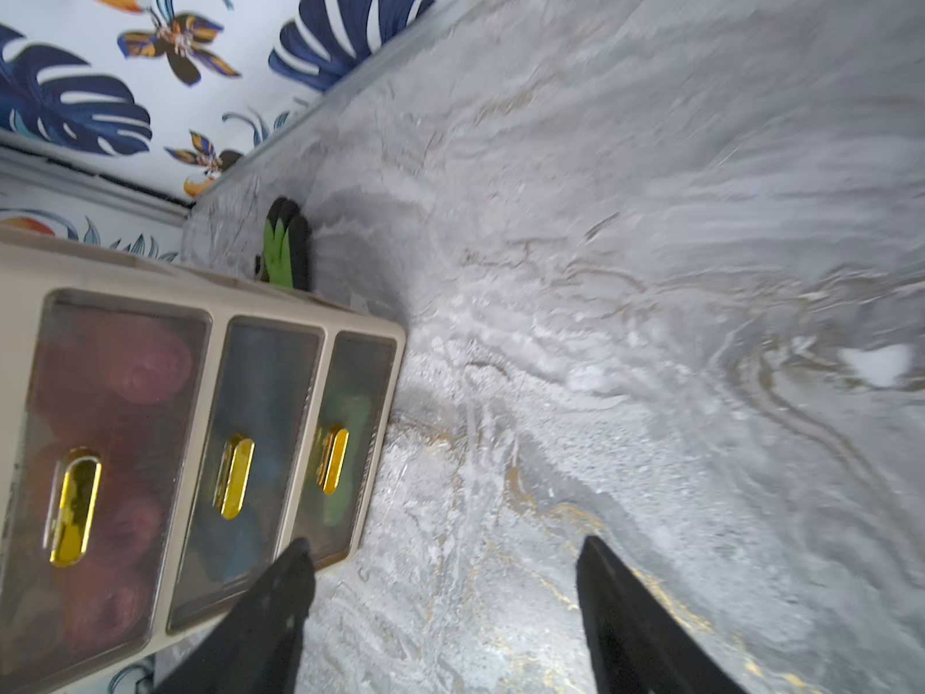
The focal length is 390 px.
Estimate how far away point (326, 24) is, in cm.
44.2
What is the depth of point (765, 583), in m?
0.190
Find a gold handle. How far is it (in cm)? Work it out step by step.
Location: (81, 461)
Edges: (64, 567), (86, 448)
Apparent span = √((86 - 64)² + (567 - 448)²) = 121 px
Actual span ≈ 5.5 cm
Depth = focal length · actual span / apparent span = 390 · 5.5 / 121 = 17.7 cm
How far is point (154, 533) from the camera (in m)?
0.205
